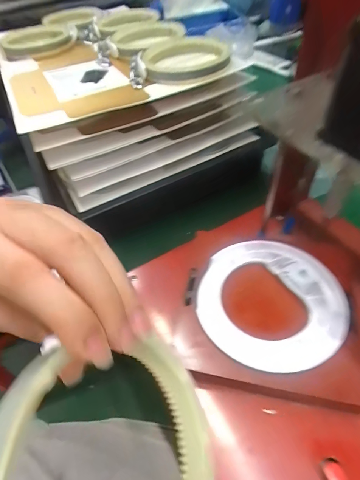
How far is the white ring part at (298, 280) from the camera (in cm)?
27.1
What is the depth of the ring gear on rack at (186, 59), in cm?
41.1
